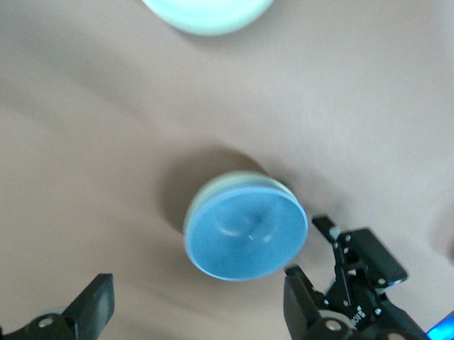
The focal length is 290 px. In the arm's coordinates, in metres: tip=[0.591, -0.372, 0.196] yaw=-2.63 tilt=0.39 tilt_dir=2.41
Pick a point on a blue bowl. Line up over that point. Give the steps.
Blue bowl: pixel (246, 233)
Where the gripper would land: (186, 164)
Gap right in the image: about 0.070 m
Gap up in the image: about -0.093 m
Image right, in the arm's axes = (cos(yaw), sin(yaw)) = (cos(-2.63), sin(-2.63)) = (-0.872, -0.490)
Image up, in the arm's axes = (-sin(yaw), cos(yaw)) = (0.490, -0.872)
Move = gap right * image right + gap up * image up = 0.070 * (-0.872, -0.490) + (-0.093) * (0.490, -0.872) = (-0.107, 0.047) m
New position = tip + move = (0.591, -0.372) + (-0.107, 0.047) = (0.484, -0.325) m
Length of the move = sqrt((-0.107)^2 + 0.047^2) = 0.117 m
Lined up to begin with (within 0.02 m)? 0.117 >= 0.02, so no
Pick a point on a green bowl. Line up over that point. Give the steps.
Green bowl: pixel (205, 190)
Where the gripper would land: (186, 164)
Gap right in the image: about 0.019 m
Gap up in the image: about -0.025 m
Image right, in the arm's axes = (cos(yaw), sin(yaw)) = (cos(-2.63), sin(-2.63)) = (-0.872, -0.490)
Image up, in the arm's axes = (-sin(yaw), cos(yaw)) = (0.490, -0.872)
Move = gap right * image right + gap up * image up = 0.019 * (-0.872, -0.490) + (-0.025) * (0.490, -0.872) = (-0.029, 0.012) m
New position = tip + move = (0.591, -0.372) + (-0.029, 0.012) = (0.562, -0.360) m
Length of the move = sqrt((-0.029)^2 + 0.012^2) = 0.031 m
Lined up to begin with (within 0.02 m)? 0.031 >= 0.02, so no
